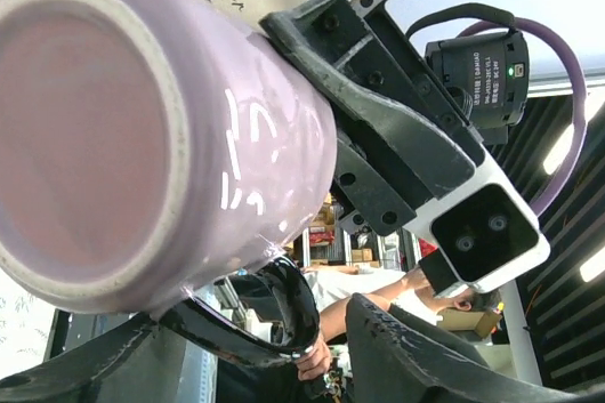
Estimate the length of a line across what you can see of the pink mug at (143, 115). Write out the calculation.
Real size ≈ 7.6 cm
Endpoints: (37, 294), (209, 5)
Apparent size = √((209 − 37)² + (294 − 5)²) = 336 px
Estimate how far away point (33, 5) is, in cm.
8.5
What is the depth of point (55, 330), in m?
0.415
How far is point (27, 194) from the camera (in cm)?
9.9
